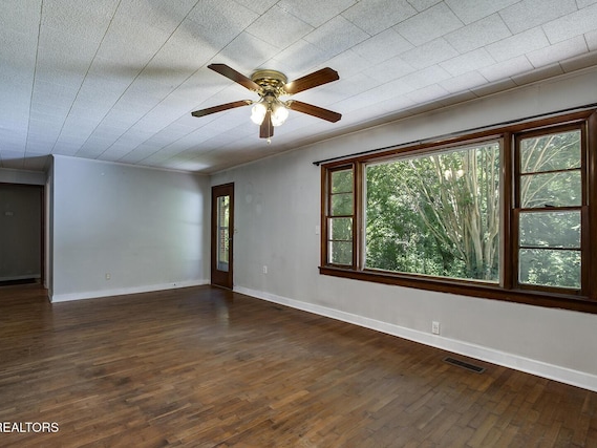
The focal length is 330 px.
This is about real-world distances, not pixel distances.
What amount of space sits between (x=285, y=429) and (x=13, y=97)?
143 inches

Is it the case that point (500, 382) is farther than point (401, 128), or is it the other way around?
point (401, 128)

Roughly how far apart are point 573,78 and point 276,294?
4.46 meters

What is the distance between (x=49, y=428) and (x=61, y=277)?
4265 mm

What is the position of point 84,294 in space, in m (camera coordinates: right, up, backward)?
(-3.71, -1.22, -5.69)

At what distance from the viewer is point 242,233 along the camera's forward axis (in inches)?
247

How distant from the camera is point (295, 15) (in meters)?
1.87

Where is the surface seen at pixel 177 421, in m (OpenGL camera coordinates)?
(-0.77, -1.25, -2.08)

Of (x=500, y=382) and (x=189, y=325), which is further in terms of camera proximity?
(x=189, y=325)

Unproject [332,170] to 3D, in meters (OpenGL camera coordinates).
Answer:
(0.47, 0.76, -4.65)

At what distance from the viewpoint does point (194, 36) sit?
2065 millimetres

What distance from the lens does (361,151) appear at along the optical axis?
13.6ft

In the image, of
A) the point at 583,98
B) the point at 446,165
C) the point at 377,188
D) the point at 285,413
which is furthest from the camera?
the point at 377,188

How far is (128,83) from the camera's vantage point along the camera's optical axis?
2748mm

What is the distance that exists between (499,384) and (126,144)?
206 inches

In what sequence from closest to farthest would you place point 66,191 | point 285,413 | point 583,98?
point 285,413 < point 583,98 < point 66,191

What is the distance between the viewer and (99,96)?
3.00 meters

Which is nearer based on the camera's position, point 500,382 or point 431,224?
point 500,382

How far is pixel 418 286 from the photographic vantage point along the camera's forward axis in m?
3.57

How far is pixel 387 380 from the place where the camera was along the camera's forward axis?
2.66 metres

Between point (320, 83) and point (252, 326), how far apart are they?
2.99 metres

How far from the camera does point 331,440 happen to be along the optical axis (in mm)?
1904

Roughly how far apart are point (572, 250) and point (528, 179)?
68 centimetres
